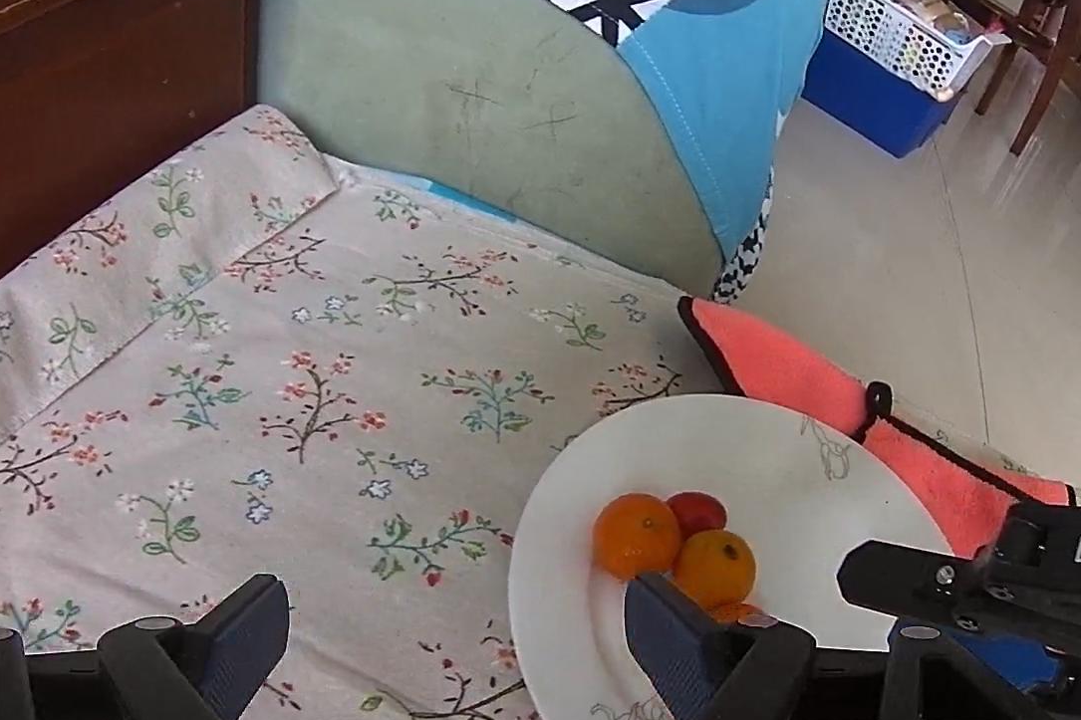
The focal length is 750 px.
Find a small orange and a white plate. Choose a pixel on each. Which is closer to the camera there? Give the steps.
Small orange: pixel (639, 531), depth ≈ 25.7 cm
White plate: pixel (805, 495), depth ≈ 30.3 cm
Compare the depths: 25.7 < 30.3
Closer: small orange
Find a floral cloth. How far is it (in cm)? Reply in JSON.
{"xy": [285, 360], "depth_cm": 32.5}
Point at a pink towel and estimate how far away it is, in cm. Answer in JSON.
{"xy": [766, 364], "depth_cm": 34.3}
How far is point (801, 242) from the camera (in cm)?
109.2
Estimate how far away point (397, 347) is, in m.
0.34
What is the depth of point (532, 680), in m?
0.23
